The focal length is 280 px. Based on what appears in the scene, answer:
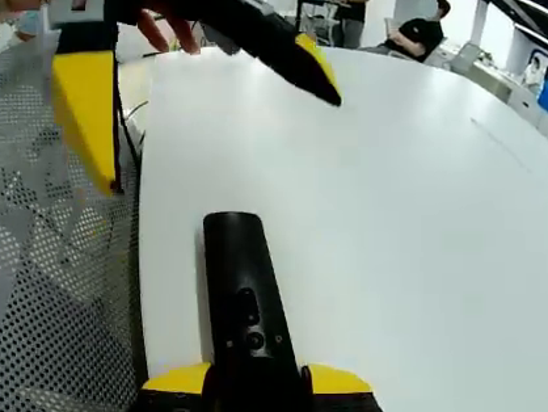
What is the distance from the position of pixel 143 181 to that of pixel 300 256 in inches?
5.66

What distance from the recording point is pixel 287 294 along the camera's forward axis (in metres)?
0.152

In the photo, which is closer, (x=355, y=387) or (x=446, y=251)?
(x=355, y=387)

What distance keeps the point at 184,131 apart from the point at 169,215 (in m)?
0.125

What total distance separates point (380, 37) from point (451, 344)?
3624mm

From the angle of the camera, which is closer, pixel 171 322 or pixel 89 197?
pixel 171 322

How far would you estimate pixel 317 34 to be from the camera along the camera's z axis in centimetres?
188.8

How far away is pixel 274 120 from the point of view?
30.4 centimetres

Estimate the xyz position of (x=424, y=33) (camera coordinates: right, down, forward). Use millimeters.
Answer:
(1109, -1279, 1510)

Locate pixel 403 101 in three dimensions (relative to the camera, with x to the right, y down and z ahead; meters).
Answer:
(0.223, -0.182, 0.416)

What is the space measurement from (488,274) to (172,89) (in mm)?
447

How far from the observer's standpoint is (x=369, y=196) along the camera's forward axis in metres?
0.221

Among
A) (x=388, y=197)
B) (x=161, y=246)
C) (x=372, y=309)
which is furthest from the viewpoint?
(x=388, y=197)

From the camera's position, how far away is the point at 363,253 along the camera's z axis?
0.177m

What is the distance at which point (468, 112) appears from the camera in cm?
46.9

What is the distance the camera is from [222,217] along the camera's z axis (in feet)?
0.524

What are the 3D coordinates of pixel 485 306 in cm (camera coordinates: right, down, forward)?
(15.8, 6.8, 14.9)

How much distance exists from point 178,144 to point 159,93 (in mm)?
168

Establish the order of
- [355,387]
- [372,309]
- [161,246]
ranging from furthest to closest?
[161,246], [372,309], [355,387]

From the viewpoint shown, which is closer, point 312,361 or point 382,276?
point 312,361

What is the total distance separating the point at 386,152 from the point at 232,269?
221 millimetres

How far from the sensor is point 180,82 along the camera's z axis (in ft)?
1.309

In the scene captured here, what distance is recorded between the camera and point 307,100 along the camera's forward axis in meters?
0.358
